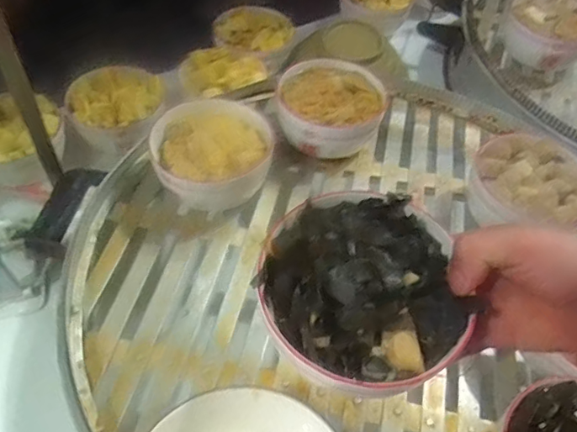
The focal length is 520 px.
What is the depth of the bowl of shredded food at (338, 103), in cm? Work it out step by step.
Opposite edges: (274, 103), (388, 103)
True span ≈ 14.0 cm
Span in the image = 388 − 274 = 114 px
Depth = focal length × true span / span in the image = 520 × 14.0 / 114 = 63.9 cm
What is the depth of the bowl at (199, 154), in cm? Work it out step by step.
Opposite edges: (149, 146), (274, 146)
True span ≈ 13.8 cm
Span in the image = 274 − 149 = 125 px
Depth = focal length × true span / span in the image = 520 × 13.8 / 125 = 57.4 cm
